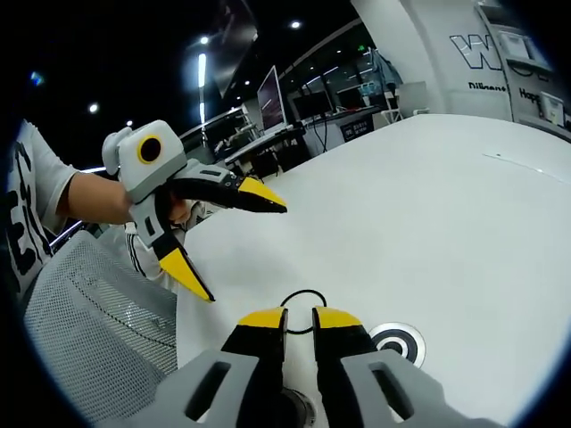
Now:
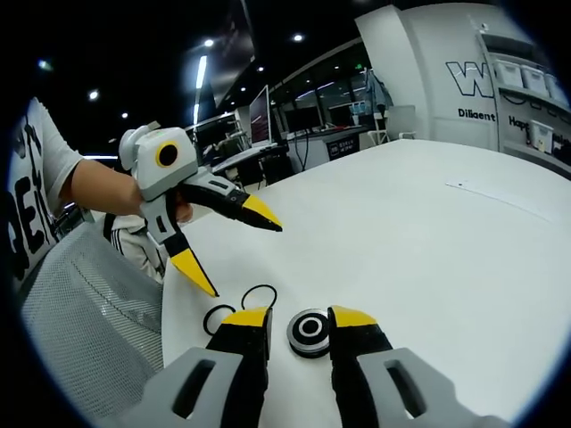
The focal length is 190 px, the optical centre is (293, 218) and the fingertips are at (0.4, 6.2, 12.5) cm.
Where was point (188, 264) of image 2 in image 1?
[178, 266]
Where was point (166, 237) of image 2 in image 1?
[154, 239]
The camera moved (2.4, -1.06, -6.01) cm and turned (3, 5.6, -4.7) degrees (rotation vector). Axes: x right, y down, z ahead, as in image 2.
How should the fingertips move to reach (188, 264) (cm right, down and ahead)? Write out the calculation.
In image 1: (178, 266)
Lens distortion: too large to triangulate
Estimated depth ≈ 13.8 cm
Right of the camera ≈ -8.8 cm
Down from the camera ≈ 3.8 cm
Offset = (right, down, depth) − fingertips = (-8.8, 3.8, 13.8) − (0.4, 6.2, 12.5) = (-9.2, -2.4, 1.3) cm
Is that point where the fingertips would close? no
